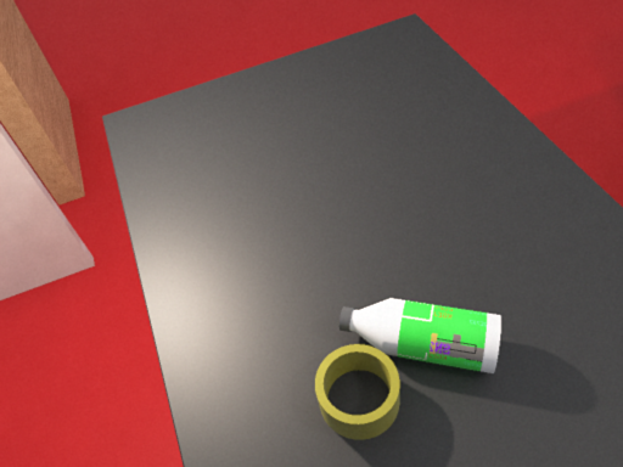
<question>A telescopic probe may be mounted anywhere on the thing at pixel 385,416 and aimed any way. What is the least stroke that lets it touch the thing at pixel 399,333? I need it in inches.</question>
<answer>0.3 in.</answer>
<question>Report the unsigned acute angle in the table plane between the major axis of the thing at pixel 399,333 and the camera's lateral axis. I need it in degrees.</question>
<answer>15 degrees.</answer>
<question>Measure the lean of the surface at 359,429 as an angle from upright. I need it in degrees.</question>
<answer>1 degree.</answer>
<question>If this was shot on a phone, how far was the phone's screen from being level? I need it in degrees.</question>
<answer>40 degrees.</answer>
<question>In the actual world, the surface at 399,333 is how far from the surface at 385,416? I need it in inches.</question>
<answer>3.7 in.</answer>
